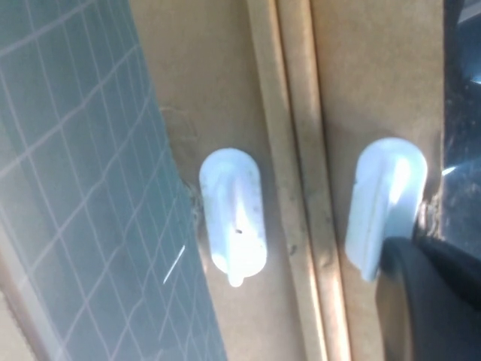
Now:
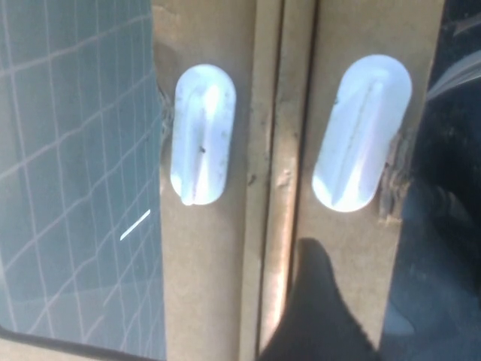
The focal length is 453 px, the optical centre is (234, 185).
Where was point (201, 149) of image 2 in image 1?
[238, 230]
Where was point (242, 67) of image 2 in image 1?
[259, 144]
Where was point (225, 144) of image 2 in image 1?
[259, 218]
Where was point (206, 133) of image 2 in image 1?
[238, 214]
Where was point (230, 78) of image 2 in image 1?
[250, 157]
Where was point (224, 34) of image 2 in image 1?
[235, 118]
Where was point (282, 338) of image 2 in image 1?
on the gripper
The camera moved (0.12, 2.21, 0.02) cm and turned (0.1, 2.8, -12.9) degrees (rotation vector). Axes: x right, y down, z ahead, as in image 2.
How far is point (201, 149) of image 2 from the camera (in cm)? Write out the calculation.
Same point in image 1: (238, 230)
Lens distortion: small
Corrected for the turn = (238, 230) rotated by (-0.1, -2.8, 12.9) degrees = (206, 228)
Disparity in y = 228 - 149 = 79 px
Pixels from centre = 228 - 185 = 43 px
Depth = (focal length * move down - pixels from centre * move ahead) / disparity = (453 * 2.21 - 43 * 0.02) / 79 = (1001.13 - 0.86) / 79 = 1000.27 / 79 = 12.7 cm
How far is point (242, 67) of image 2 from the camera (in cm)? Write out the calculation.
Same point in image 1: (259, 144)
Lens distortion: small
Corrected for the turn = (259, 144) rotated by (-0.1, -2.8, 12.9) degrees = (245, 149)
Disparity in y = 149 - 67 = 82 px
Pixels from centre = 149 - 185 = -36 px
Depth = (focal length * move down - pixels from centre * move ahead) / disparity = (453 * 2.21 - (-36) * 0.02) / 82 = (1001.13 - (-0.72)) / 82 = 1001.85 / 82 = 12.2 cm
